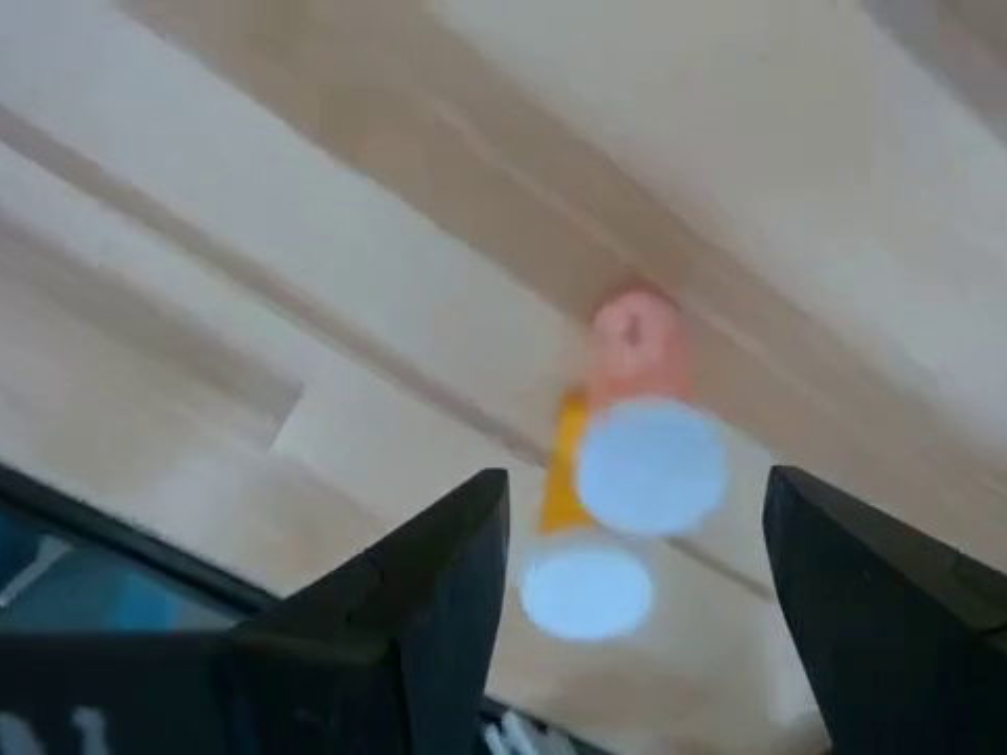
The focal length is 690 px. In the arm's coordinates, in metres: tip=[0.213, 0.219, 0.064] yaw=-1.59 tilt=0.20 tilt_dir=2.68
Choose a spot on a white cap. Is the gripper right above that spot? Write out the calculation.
White cap: pixel (649, 451)
Where the gripper would land: (644, 406)
Error right in the image ~ 0.001 m
Error up in the image ~ -0.010 m
Image right, in the arm's axes = (cos(yaw), sin(yaw)) = (cos(-1.59), sin(-1.59)) = (-0.019, -1.000)
Image up, in the arm's axes = (-sin(yaw), cos(yaw)) = (1.000, -0.019)
Move = error right * image right + error up * image up = 0.001 * (-0.019, -1.000) + (-0.010) * (1.000, -0.019) = (-0.010, -0.001) m
New position = tip + move = (0.213, 0.219) + (-0.010, -0.001) = (0.203, 0.218) m
Length of the move = sqrt((-0.010)**2 + (-0.001)**2) = 0.010 m
Lined up (within 0.02 m)? 0.010 < 0.02, so yes
